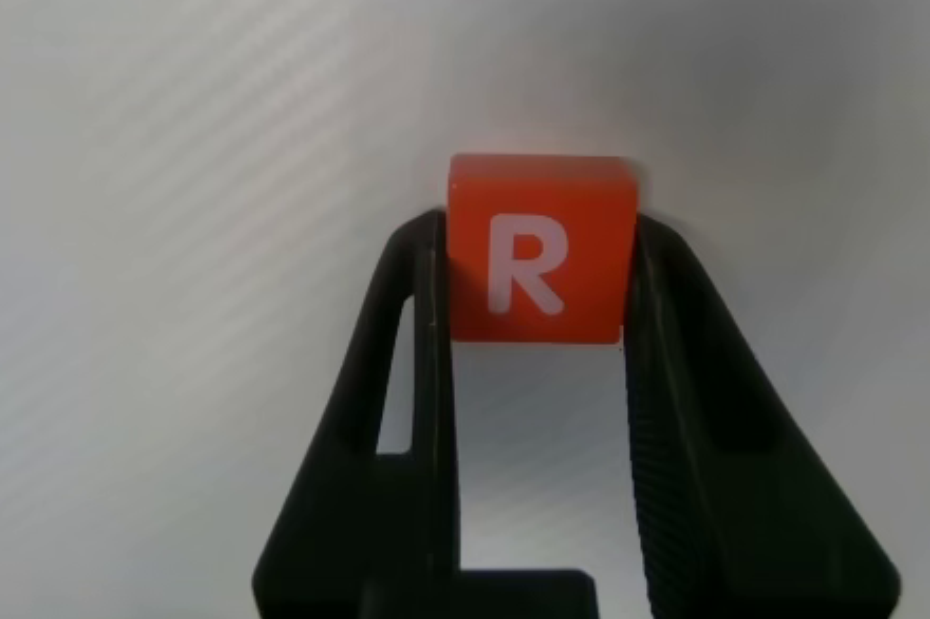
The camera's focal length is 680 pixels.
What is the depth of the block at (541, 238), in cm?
11.5
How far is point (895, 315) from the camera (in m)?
0.128
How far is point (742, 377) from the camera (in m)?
0.088
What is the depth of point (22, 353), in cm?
13.6
